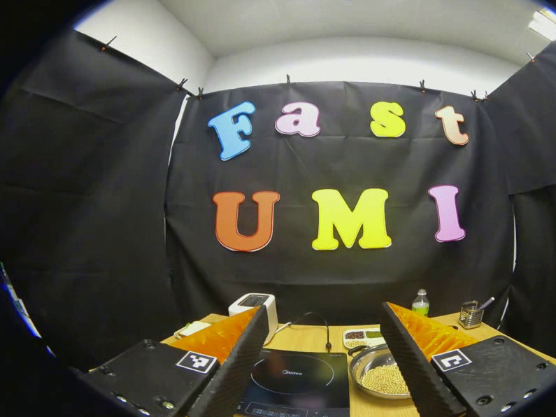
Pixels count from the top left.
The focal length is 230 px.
Question: How far does pixel (281, 129) sit from pixel (136, 220) in centimeters? A rough figure will do. Number only.
Answer: 85

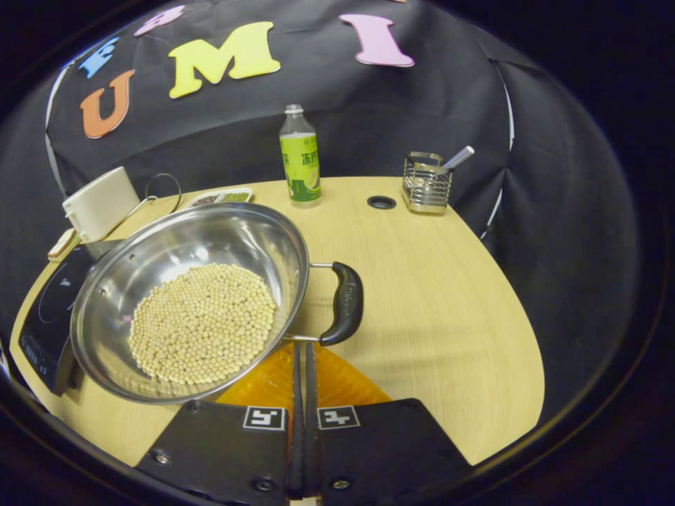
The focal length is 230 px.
Question: How far does pixel (262, 141) sit from pixel (354, 147) in centimeters? A rough figure will do. Number only.
Answer: 27

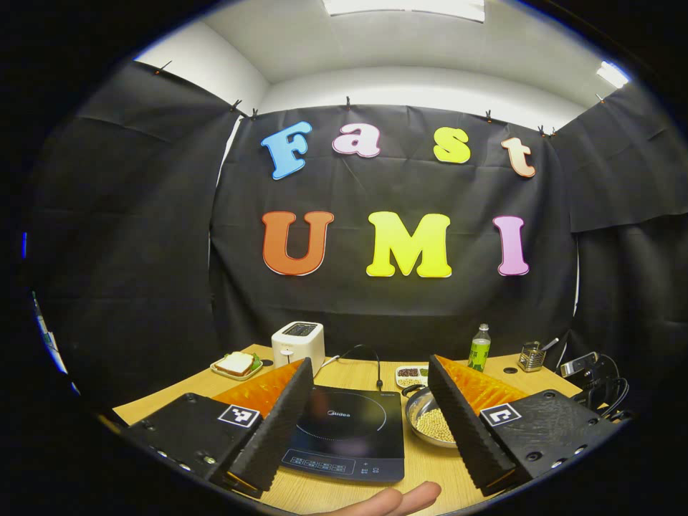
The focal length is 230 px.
Question: How far does pixel (244, 362) sit from pixel (492, 266) in centimeters? A rough figure will do. Number only.
Answer: 99

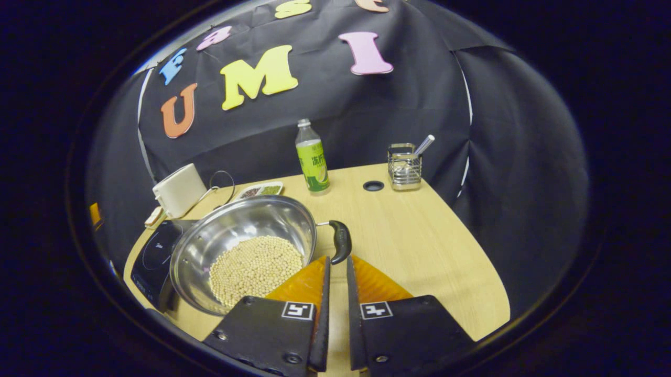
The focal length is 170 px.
Question: How far does pixel (394, 166) sit from pixel (429, 110) in centimeters? A rough figure will do. Number only.
Answer: 46

